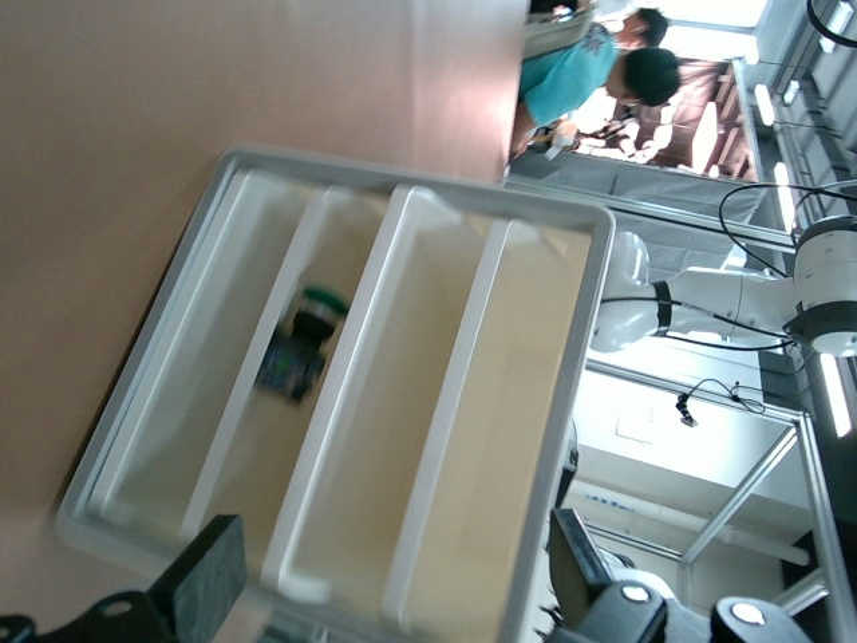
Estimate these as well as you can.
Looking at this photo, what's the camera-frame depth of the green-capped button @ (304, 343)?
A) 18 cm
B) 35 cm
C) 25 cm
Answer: B)
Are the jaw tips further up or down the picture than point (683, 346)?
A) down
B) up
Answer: A)
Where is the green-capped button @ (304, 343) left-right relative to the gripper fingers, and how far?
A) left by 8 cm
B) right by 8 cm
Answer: A)
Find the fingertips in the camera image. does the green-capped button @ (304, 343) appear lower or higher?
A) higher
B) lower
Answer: A)
